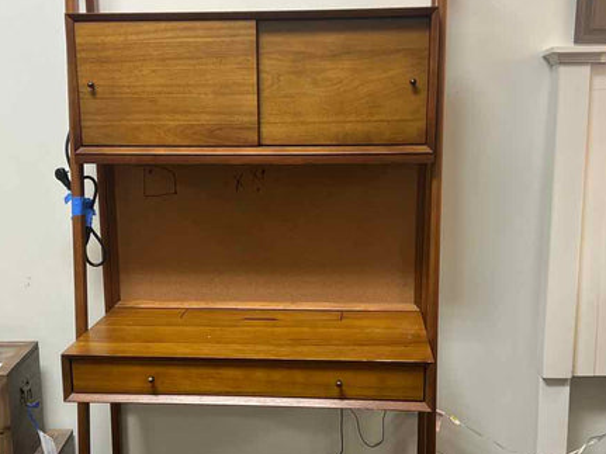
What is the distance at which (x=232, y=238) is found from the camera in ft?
7.06

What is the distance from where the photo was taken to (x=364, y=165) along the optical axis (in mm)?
2104

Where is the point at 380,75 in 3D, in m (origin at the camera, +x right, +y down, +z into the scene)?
(0.17, -0.34, 1.79)

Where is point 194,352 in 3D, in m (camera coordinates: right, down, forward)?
(-0.25, 0.29, 1.74)

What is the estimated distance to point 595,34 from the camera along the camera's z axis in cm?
205

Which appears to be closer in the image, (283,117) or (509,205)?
(283,117)

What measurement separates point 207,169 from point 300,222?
29 centimetres

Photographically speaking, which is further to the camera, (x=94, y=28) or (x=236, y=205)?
(x=236, y=205)

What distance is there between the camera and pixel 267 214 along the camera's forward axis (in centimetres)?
214

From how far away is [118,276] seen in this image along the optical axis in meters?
2.18

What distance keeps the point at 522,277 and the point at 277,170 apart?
2.44 feet

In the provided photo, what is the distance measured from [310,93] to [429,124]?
282 mm

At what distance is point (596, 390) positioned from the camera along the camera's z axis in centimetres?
221

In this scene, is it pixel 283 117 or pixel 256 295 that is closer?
pixel 283 117

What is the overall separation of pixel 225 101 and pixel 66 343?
919mm

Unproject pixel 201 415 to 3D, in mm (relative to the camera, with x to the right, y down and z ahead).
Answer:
(-305, 566, 2272)

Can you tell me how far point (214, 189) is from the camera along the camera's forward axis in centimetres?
214

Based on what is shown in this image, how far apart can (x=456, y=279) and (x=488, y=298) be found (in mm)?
109

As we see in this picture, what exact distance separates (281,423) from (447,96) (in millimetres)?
1049

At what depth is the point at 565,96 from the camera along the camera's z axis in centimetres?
201

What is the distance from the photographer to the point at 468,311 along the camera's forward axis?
7.18 feet
